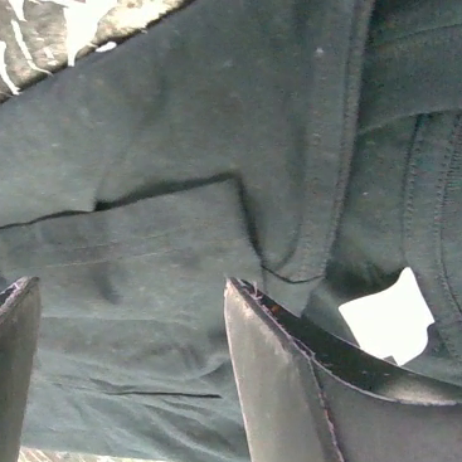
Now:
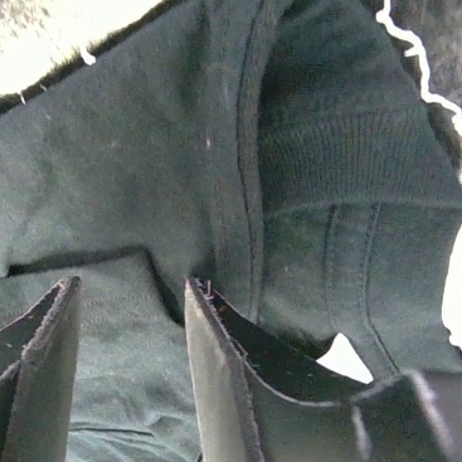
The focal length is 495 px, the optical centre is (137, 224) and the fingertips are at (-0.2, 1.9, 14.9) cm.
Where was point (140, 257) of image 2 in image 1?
[230, 182]
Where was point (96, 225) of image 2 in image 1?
[191, 152]
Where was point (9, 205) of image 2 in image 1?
[120, 124]
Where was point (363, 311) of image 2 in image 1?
[436, 231]
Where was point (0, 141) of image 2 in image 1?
[126, 57]
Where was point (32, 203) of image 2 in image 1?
[139, 126]
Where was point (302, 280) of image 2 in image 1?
[381, 202]
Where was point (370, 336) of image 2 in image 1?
[437, 267]
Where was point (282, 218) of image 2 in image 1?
[372, 139]
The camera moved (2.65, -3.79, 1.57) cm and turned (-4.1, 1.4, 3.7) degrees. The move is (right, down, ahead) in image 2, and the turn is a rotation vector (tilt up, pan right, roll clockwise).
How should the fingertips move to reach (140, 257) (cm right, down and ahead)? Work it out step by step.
Same point in image 1: (230, 182)
Lens distortion: small
With the camera's turn undone = (230, 182) rotated by (4.1, -1.4, -3.7) degrees = (214, 141)
Parallax in y = 141 - 257 = -116 px
Pixels from centre = 141 - 224 = -83 px
Depth = (focal length × move down - pixels from centre × move ahead) / parallax = (495 × (-3.79) - (-83) × 1.57) / (-116) = (-1876.05 - (-130.31)) / (-116) = -1745.74 / (-116) = 15.0 cm
Right of the camera = (x - centre x) × depth / focal length = (140 - 137) × 15.0 / 495 = 0.1 cm
Down from the camera = (y - centre y) × depth / focal length = (257 - 224) × 15.0 / 495 = 1.0 cm
Offset = (right, down, depth) - fingertips = (0.1, 1.0, 15.0) - (-0.2, 1.9, 14.9) = (0.3, -0.9, 0.1) cm
Would closing now pinch that exact spot? maybe
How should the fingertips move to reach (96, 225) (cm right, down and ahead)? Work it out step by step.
Same point in image 1: (191, 152)
Lens distortion: small
With the camera's turn undone = (191, 152) rotated by (4.1, -1.4, -3.7) degrees = (173, 113)
Parallax in y = 113 - 225 = -112 px
Pixels from centre = 113 - 224 = -111 px
Depth = (focal length × move down - pixels from centre × move ahead) / parallax = (495 × (-3.79) - (-111) × 1.57) / (-112) = (-1876.05 - (-174.27)) / (-112) = -1701.78 / (-112) = 15.2 cm
Right of the camera = (x - centre x) × depth / focal length = (96 - 137) × 15.2 / 495 = -1.3 cm
Down from the camera = (y - centre y) × depth / focal length = (225 - 224) × 15.2 / 495 = 0.0 cm
Offset = (right, down, depth) - fingertips = (-1.3, 0.0, 15.2) - (-0.2, 1.9, 14.9) = (-1.1, -1.9, 0.3) cm
Would closing now pinch that exact spot? no
